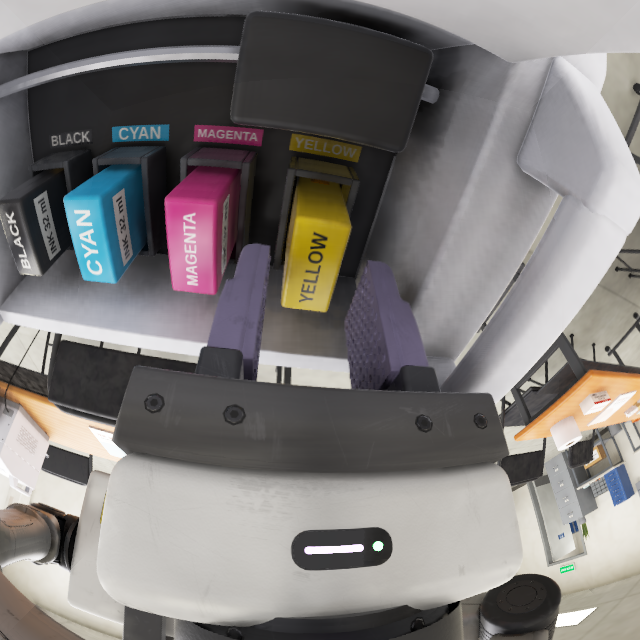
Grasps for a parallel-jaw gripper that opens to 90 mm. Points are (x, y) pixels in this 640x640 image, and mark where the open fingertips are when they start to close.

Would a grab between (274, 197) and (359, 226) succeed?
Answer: Yes

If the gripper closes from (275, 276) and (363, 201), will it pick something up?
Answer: No

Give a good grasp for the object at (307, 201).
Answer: [[268, 227], [355, 240]]

